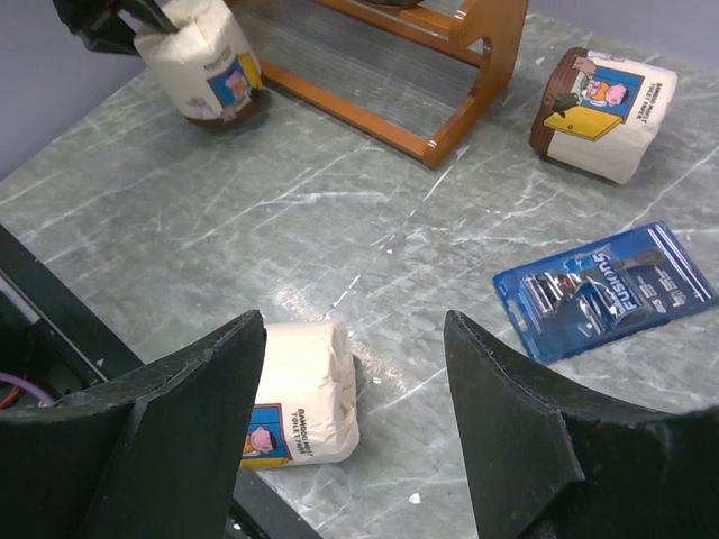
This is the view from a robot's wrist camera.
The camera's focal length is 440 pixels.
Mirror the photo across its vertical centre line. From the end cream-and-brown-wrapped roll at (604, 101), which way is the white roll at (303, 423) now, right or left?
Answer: Right
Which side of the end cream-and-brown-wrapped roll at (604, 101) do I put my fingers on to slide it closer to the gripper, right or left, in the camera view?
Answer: Right
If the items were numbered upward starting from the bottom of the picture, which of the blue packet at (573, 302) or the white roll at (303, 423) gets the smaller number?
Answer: The white roll
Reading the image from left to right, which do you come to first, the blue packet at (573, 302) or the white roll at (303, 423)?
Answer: The white roll
